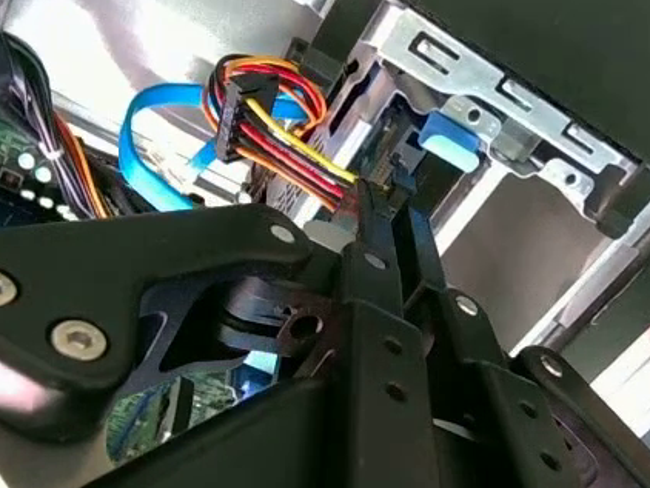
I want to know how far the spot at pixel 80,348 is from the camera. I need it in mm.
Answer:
I'd estimate 71 millimetres.
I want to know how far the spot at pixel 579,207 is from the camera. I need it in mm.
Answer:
I'd estimate 177 millimetres.
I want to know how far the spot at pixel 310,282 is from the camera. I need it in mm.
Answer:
I'd estimate 116 millimetres.
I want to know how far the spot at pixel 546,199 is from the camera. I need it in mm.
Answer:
I'd estimate 244 millimetres.
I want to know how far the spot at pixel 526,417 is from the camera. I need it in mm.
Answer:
I'd estimate 94 millimetres.
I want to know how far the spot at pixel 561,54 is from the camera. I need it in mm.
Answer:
I'd estimate 139 millimetres.
